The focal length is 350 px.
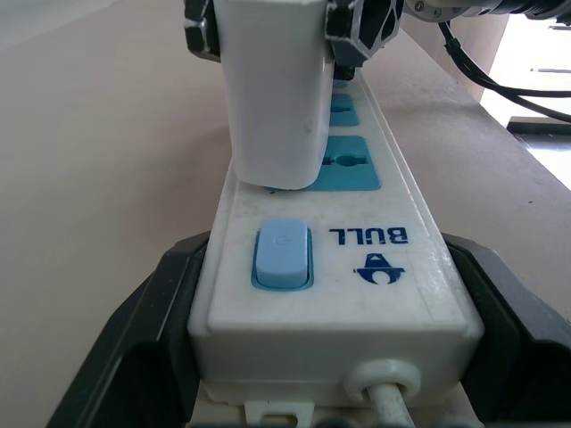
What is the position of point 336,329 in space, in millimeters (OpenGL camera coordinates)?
(10, -21, -65)

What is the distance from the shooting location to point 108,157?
0.572 feet

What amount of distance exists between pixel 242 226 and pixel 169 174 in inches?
3.67

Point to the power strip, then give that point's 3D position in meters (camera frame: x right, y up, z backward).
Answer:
[356, 268], at (0.015, -0.011, -0.075)

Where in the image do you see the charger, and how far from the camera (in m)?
(272, 99), 0.077 m

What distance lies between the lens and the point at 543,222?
0.465 ft

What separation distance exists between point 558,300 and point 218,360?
0.110 meters

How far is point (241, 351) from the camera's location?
0.222ft

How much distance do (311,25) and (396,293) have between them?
0.055 m

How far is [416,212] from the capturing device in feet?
0.291

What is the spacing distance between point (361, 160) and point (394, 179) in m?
0.014

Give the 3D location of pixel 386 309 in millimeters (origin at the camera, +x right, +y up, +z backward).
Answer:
(19, -18, -67)

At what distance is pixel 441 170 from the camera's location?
172mm

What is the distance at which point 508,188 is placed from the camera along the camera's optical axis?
0.161m

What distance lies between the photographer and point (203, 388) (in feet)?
0.280

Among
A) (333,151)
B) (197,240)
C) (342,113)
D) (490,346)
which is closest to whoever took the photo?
(490,346)

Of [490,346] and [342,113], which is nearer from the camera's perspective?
[490,346]

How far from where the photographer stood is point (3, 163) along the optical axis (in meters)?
0.168

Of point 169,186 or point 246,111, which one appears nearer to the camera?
point 246,111
